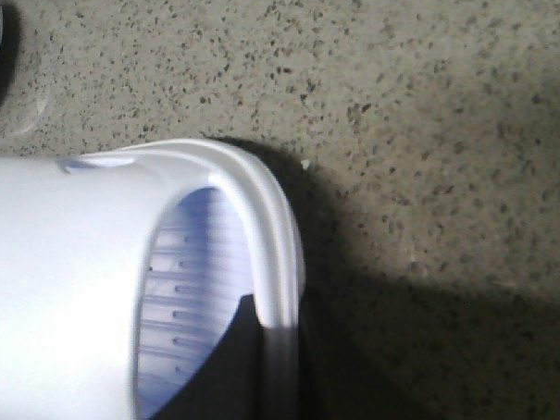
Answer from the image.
### pixel (541, 403) vs pixel (143, 184), which is further away
A) pixel (541, 403)
B) pixel (143, 184)
B)

### depth from camera for pixel (171, 339)
A) 29.7 centimeters
B) 20.7 centimeters
C) 14.4 centimeters
C)

### What's the range from the camera to pixel (446, 84)?
A) 8.4 centimeters
B) 12.7 centimeters
B)

### Let me know the depth of pixel (341, 399).
A) 11.3 centimeters
B) 6.9 centimeters
B)

### Find the distance between pixel (208, 362) and the camera.
A) 15.3 centimeters
B) 8.4 centimeters
B)

### Quick one: depth of pixel (473, 212)?
A) 12.0 centimeters
B) 7.2 centimeters
A)

### How far does pixel (171, 339) sit from pixel (473, 212)?
A) 4.5 centimeters
B) 20.7 centimeters
C) 9.7 centimeters
D) 2.1 centimeters
C)

### If you stretched a string from pixel (143, 184) straight to pixel (446, 84), how long would it be?
A) 9.0 centimeters
B) 4.8 centimeters
A)

